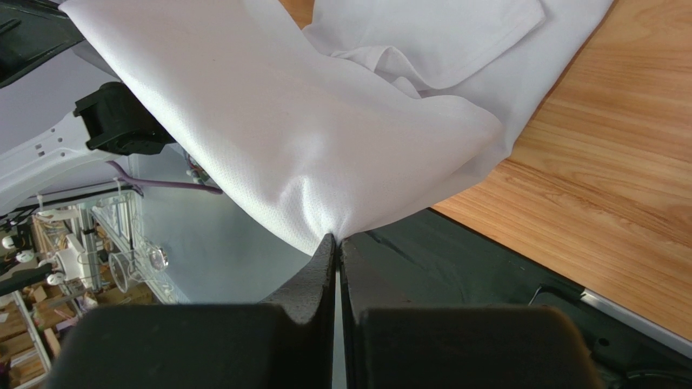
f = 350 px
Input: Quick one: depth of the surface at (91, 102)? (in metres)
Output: 0.43m, roughly.
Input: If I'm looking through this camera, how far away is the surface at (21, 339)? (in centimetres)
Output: Approximately 334cm.
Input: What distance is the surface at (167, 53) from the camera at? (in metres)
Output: It's roughly 0.20m from the lens.
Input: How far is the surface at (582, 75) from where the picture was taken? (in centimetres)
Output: Looks like 23cm.
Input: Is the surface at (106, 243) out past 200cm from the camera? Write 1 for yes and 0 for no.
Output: 0
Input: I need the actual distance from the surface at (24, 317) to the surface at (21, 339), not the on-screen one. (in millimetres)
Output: 282mm
